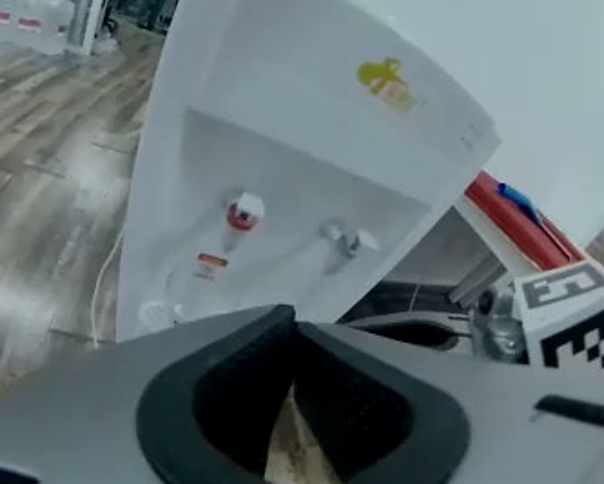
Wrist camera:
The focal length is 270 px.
| the red tap at (245, 214) distance to camera | 20 centimeters |
| point (528, 180) camera depth | 103 centimeters |
| the red tap at (245, 214) distance from point (532, 247) | 47 centimeters |
| closer: point (532, 247) or point (318, 169) | point (318, 169) |
| point (165, 339) range from camera | 8 centimeters |
| range to point (44, 191) | 78 centimeters |
